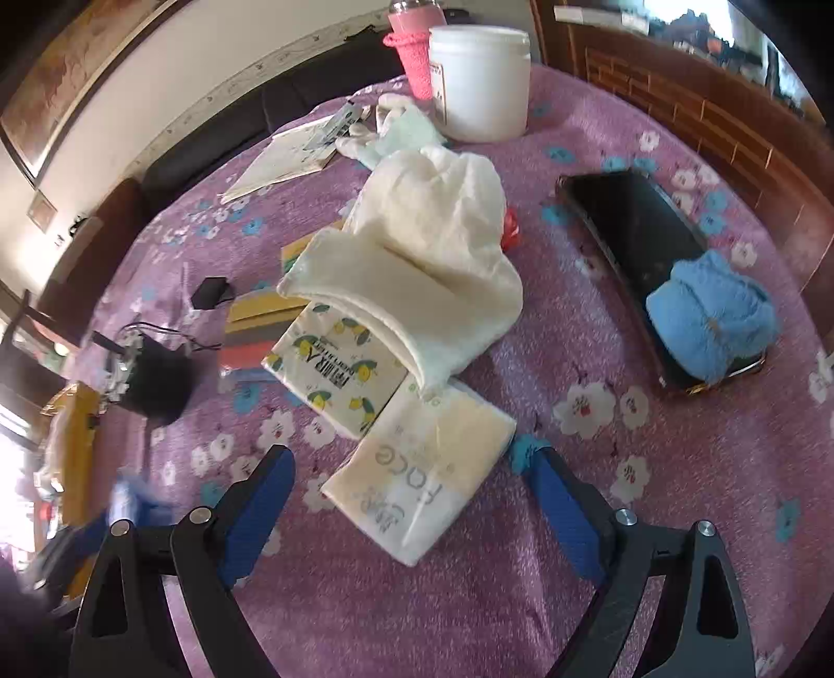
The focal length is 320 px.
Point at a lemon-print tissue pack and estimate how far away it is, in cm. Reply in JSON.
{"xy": [328, 359], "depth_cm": 12.0}
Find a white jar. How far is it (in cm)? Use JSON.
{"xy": [467, 116], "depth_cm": 20.3}
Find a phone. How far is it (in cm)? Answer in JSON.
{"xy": [641, 231], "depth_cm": 13.7}
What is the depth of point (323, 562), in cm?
11.7
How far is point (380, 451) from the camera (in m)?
0.114
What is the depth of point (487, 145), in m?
0.219
